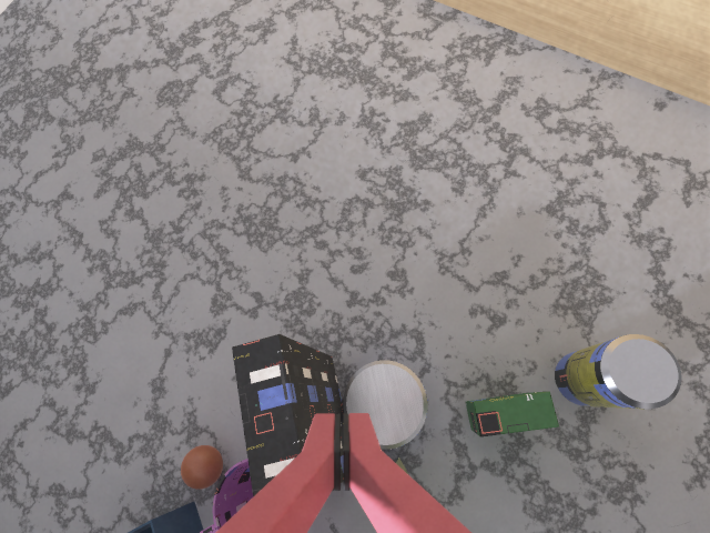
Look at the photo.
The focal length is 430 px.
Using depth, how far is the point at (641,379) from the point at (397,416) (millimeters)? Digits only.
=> 210
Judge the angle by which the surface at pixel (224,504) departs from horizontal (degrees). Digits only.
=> 88
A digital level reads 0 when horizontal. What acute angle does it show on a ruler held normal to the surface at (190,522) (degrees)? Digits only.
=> 0
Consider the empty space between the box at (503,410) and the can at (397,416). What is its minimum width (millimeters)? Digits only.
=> 38
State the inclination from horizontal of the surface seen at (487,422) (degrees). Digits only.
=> 0
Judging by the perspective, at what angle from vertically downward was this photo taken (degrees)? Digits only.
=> 20
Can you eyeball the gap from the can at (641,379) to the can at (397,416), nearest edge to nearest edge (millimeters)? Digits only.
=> 130
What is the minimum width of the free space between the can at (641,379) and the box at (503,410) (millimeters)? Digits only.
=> 29
